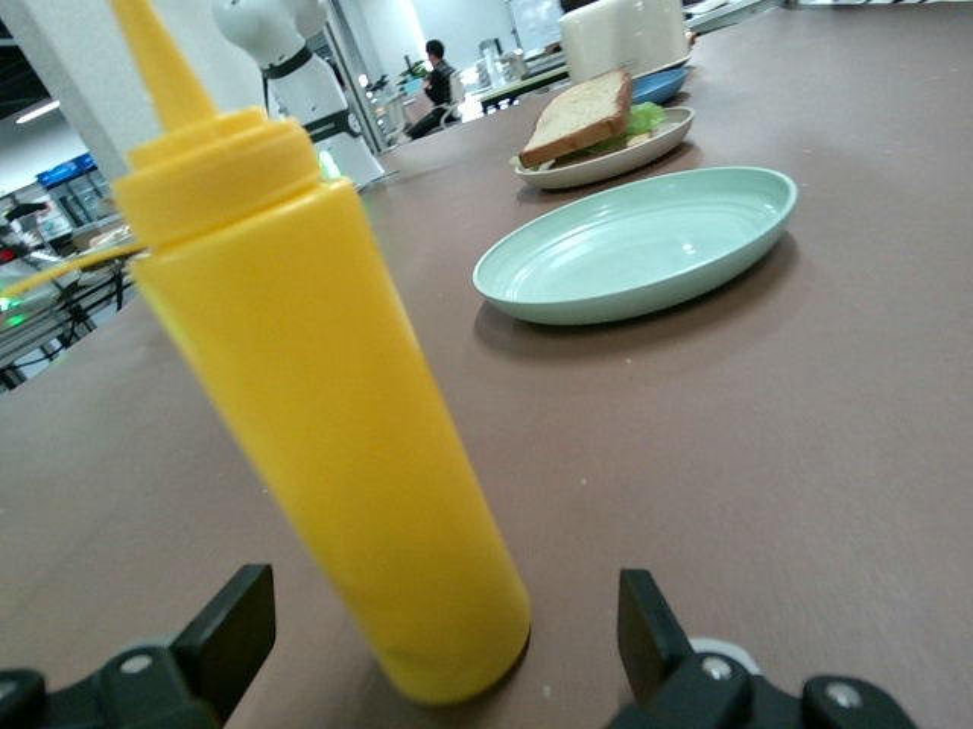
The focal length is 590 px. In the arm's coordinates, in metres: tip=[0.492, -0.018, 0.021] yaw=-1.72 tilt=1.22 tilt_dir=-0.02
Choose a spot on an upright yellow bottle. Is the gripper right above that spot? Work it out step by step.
Upright yellow bottle: pixel (313, 394)
Going straight down, the gripper lands at: (451, 580)
Gap right in the picture ≈ 0.004 m
Gap up in the picture ≈ -0.021 m (measured in the arm's xy plane; from this camera angle, the point appears above the landing spot)
Picture right, in the arm's axes = (cos(yaw), sin(yaw)) = (cos(-1.72), sin(-1.72)) = (-0.149, -0.989)
Picture up, in the arm's axes = (-sin(yaw), cos(yaw)) = (0.989, -0.149)
Move = gap right × picture right + gap up × picture up = 0.004 × (-0.149, -0.989) + (-0.021) × (0.989, -0.149) = (-0.021, -0.001) m
Goal = tip + move = (0.492, -0.018) + (-0.021, -0.001) = (0.471, -0.019) m
Length of the move = √((-0.021)² + (-0.001)²) = 0.021 m
Lined up (within 0.02 m)? 0.021 ≥ 0.02, so no
